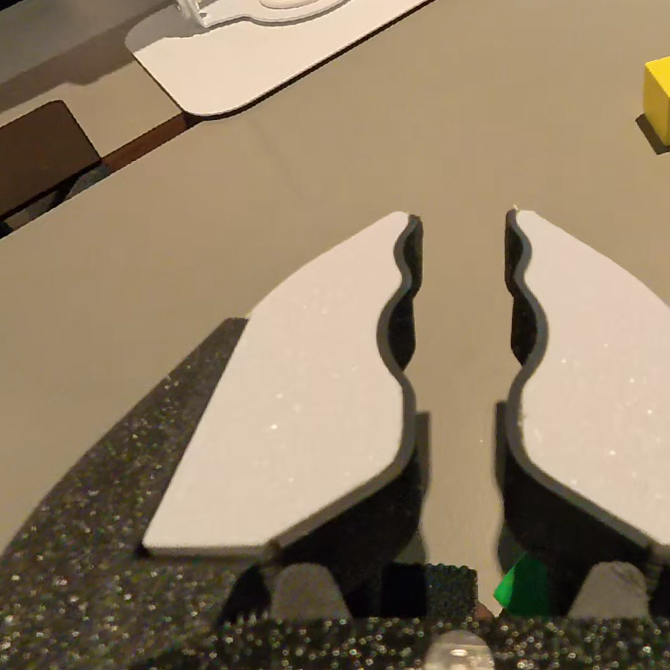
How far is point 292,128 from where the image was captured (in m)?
0.307

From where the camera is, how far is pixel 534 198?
0.223 meters

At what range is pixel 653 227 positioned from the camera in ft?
0.638

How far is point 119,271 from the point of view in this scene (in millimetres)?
287

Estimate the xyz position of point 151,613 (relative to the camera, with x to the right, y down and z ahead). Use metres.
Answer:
(-0.016, 0.026, 0.066)

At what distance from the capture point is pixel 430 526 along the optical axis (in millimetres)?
173

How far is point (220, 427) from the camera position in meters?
0.083

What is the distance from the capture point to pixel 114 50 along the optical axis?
0.428m

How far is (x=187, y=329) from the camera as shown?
252mm

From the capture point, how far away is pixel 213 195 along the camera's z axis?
11.65 inches
